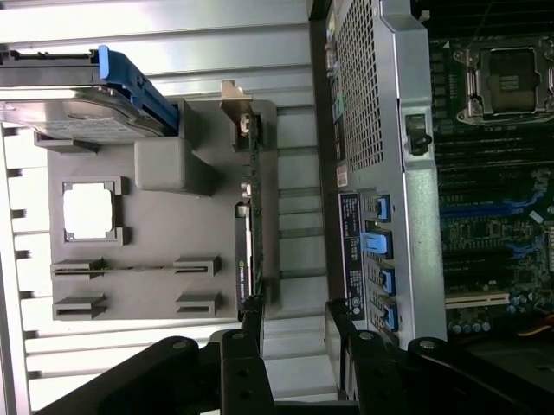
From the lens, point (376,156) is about 20.0 cm away.
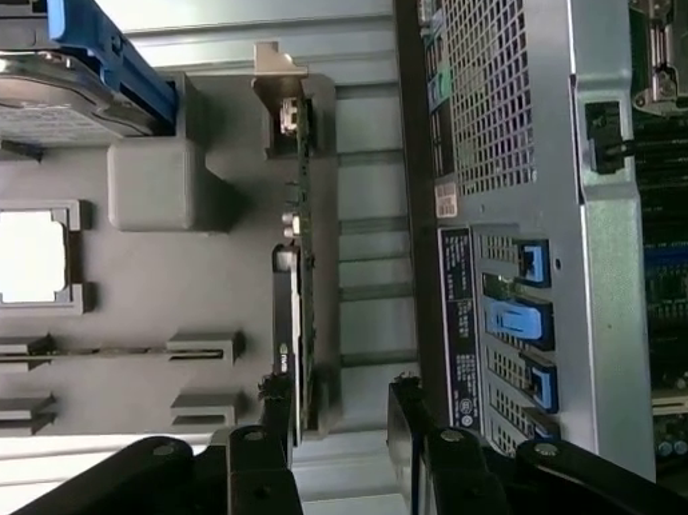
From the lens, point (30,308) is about 28.1 cm away.
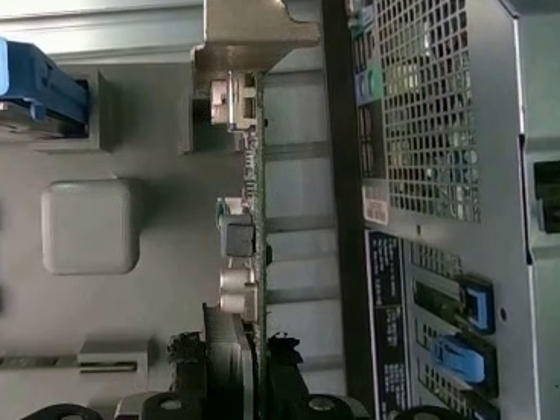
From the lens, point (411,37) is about 23.9 cm away.
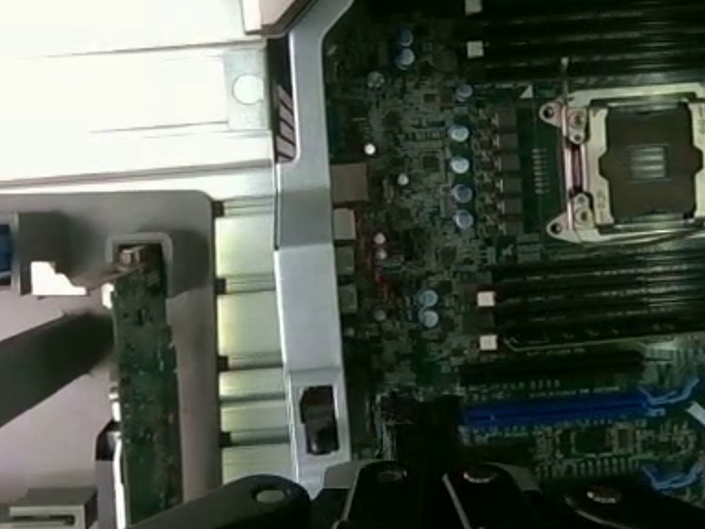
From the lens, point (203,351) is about 37.4 cm away.
